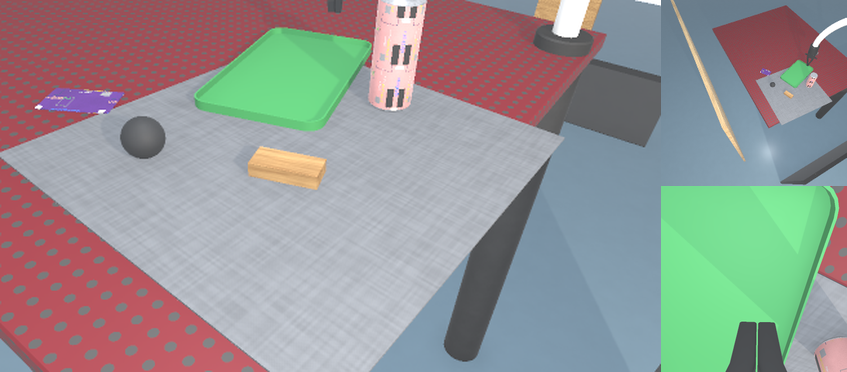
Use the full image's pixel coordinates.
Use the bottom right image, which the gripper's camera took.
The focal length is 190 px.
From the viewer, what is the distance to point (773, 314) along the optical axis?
0.601ft

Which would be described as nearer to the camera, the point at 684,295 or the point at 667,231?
the point at 667,231

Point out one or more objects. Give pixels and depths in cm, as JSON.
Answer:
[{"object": "tray", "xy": [721, 268], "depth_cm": 15.4}]

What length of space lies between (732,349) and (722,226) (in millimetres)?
143

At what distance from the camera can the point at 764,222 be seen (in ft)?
0.435

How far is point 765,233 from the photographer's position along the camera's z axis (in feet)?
0.450

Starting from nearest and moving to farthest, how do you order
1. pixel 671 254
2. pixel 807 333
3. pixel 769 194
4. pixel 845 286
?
pixel 769 194 → pixel 671 254 → pixel 845 286 → pixel 807 333

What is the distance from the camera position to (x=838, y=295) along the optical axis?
174mm

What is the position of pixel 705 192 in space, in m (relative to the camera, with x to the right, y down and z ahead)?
(-0.031, -0.056, 0.122)

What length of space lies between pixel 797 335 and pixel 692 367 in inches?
5.43

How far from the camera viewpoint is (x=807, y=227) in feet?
0.441

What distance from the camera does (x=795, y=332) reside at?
184 millimetres

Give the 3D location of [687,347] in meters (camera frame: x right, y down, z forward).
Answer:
(-0.076, 0.078, 0.213)

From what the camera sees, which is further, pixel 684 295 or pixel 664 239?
pixel 684 295

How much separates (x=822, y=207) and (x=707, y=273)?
10.0 centimetres

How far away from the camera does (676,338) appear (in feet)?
0.671

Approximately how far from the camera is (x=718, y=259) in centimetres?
14.9

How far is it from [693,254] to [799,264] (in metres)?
0.084
